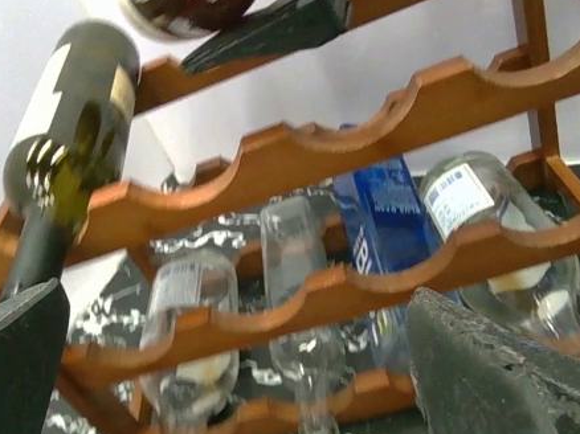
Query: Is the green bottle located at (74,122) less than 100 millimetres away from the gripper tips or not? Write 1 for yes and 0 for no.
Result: 0
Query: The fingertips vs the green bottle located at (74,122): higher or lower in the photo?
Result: lower
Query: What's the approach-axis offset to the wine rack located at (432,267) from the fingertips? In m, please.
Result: 0.133 metres
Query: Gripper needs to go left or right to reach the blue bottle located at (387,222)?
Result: right
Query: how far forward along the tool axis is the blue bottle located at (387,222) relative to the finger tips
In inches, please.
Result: 9.7 inches
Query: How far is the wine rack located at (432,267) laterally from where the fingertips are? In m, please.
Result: 0.124 metres to the right
